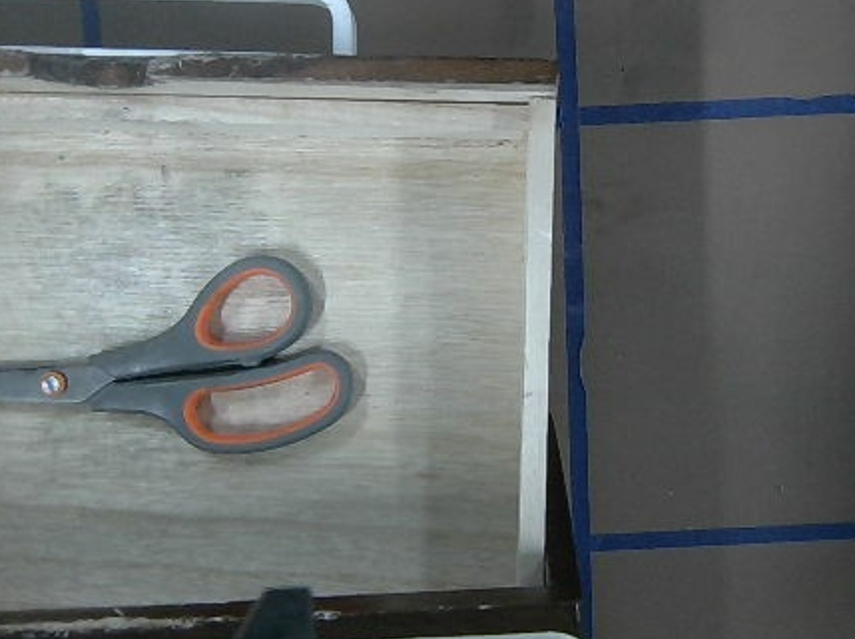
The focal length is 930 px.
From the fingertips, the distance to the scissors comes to 251 millimetres.
